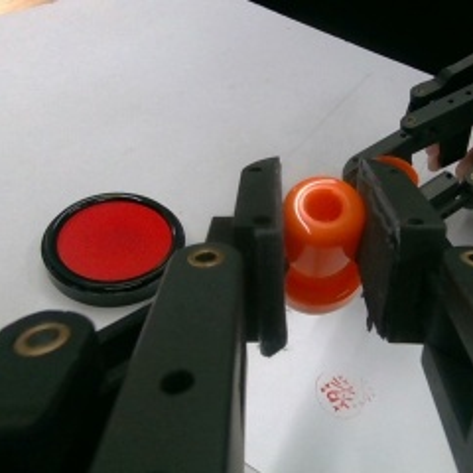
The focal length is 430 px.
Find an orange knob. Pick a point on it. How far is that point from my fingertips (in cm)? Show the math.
Where the fingertips would meet: pixel (308, 218), depth ≈ 10.8 cm
Orange knob: pixel (322, 202), depth ≈ 10.4 cm
Forward = object depth − fingertip depth = 10.4 − 10.8 = -0.4 cm
Right of the fingertips ≈ 0.3 cm
Down from the fingertips ≈ -0.4 cm
Straight-line distance = √(forward² + right² + down²) = √((-0.4)² + 0.3² + (-0.4)²) = 0.6 cm
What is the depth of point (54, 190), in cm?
24.8
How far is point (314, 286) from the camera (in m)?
0.106
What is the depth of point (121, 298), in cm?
20.1
